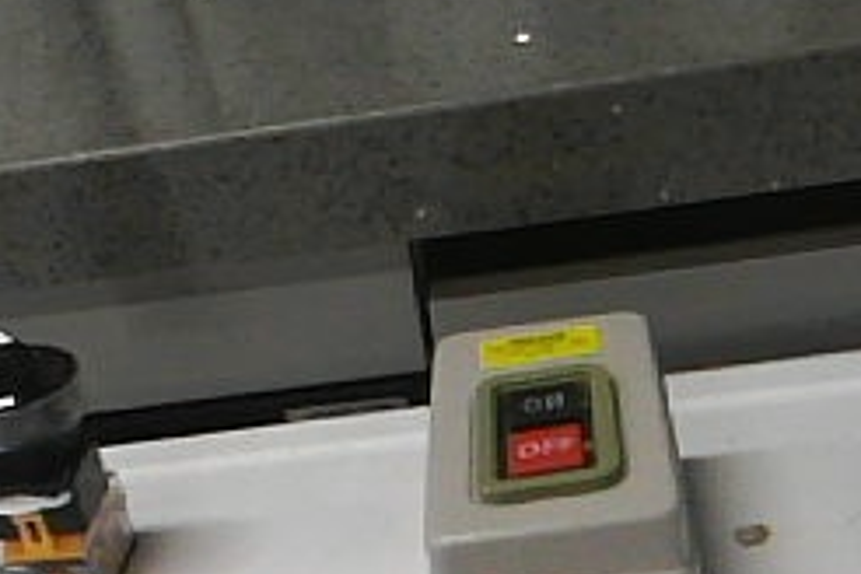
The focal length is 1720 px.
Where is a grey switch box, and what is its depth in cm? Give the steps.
Pixel: (561, 516)
Endpoints: (424, 532), (690, 494)
Size in pixels = √((690 - 424)² + (532 - 494)²) = 269 px
True size ≈ 5.8 cm
Depth = focal length × true size / size in pixels = 1720 × 5.8 / 269 = 37.1 cm
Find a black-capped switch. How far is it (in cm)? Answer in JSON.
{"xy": [29, 477], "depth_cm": 44.2}
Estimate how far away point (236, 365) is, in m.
0.53
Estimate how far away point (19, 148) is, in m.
0.50
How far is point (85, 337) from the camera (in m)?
0.53
